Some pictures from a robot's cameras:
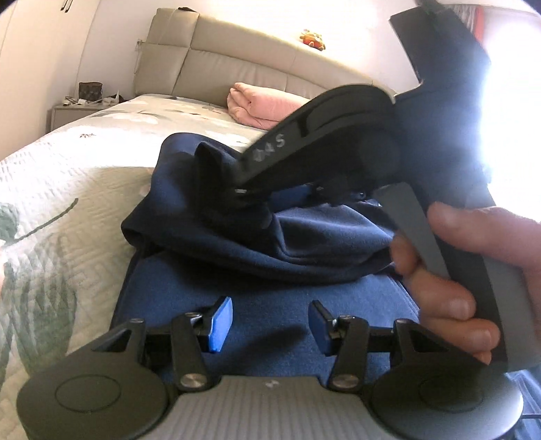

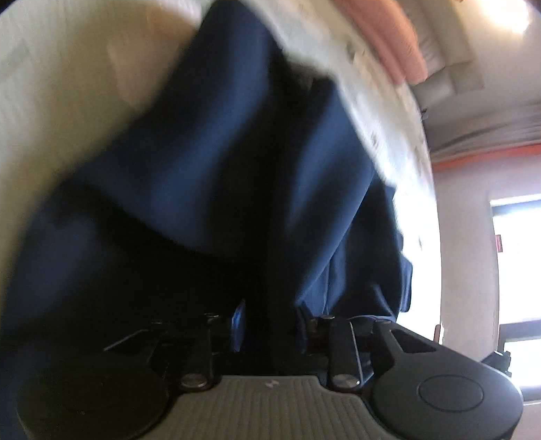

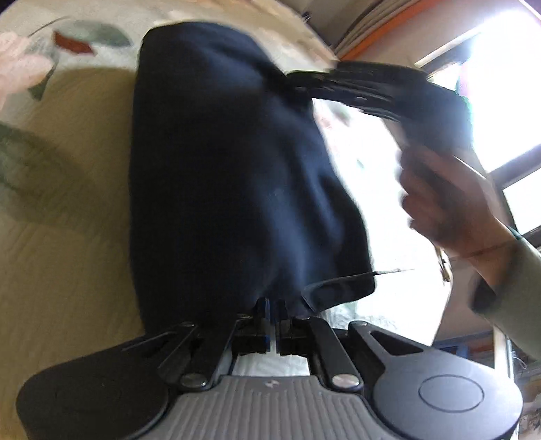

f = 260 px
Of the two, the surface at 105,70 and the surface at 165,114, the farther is the surface at 105,70.
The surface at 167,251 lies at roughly 0.12m from the camera.
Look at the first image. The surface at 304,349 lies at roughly 0.13m from the camera.
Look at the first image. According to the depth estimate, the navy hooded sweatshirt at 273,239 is 0.17m from the camera.
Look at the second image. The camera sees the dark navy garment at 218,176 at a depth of 0.16m.
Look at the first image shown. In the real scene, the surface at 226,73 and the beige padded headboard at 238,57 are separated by 0.14m, point to point.
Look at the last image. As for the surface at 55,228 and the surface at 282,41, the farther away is the surface at 282,41.
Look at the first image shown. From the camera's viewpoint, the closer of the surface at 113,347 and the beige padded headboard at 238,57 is the surface at 113,347.
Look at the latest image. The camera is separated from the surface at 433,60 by 1.31m.
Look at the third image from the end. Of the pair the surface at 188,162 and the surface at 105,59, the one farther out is the surface at 105,59.
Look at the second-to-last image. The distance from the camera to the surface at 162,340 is 0.08m.
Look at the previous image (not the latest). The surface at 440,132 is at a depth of 1.83m.
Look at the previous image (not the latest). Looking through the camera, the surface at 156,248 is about 0.14m away.
